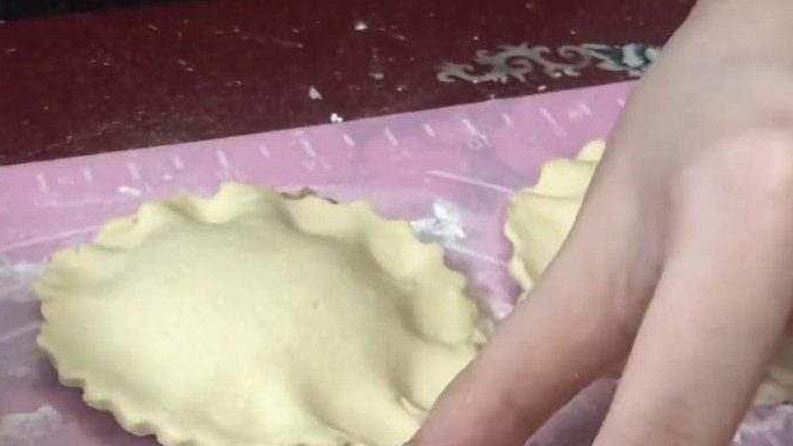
What depth does the camera see the raw dough pastry @ (x=259, y=326) at in cm? -> about 38.7 centimetres
